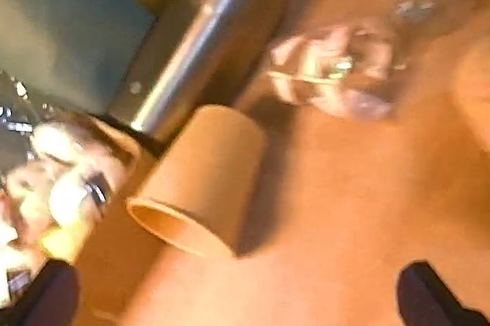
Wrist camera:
I'd like to know the width of the plain brown paper cup located at [193, 201]. (in centimeters) Reply in plain English. Answer: A gripper closing on the plain brown paper cup located at [193, 201] needs an opening of about 5.7 centimetres.
